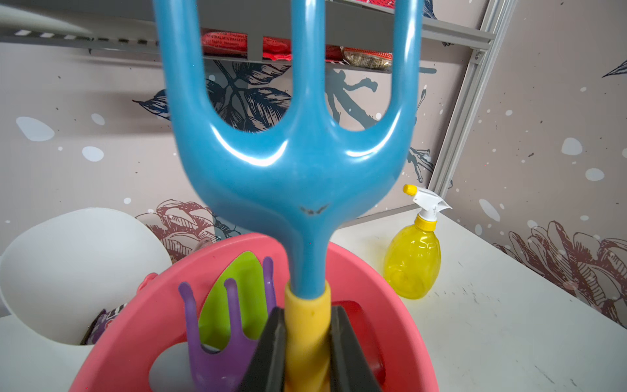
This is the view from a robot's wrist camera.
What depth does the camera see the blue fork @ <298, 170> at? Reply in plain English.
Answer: In this image, the depth of the blue fork @ <298, 170> is roughly 5.8 cm.
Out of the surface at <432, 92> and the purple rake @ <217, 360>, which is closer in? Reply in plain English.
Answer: Between the surface at <432, 92> and the purple rake @ <217, 360>, the lens is nearest to the purple rake @ <217, 360>.
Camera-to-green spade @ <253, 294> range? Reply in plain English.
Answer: In camera coordinates, the green spade @ <253, 294> has a depth of 23.0 cm.
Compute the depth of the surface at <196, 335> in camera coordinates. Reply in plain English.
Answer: The depth of the surface at <196, 335> is 17.1 cm.
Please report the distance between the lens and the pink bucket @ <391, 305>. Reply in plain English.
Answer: Measured from the camera, the pink bucket @ <391, 305> is 17.2 cm away.
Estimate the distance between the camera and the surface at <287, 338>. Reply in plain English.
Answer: In camera coordinates, the surface at <287, 338> has a depth of 7.8 cm.
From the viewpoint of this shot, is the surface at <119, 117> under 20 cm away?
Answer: nope
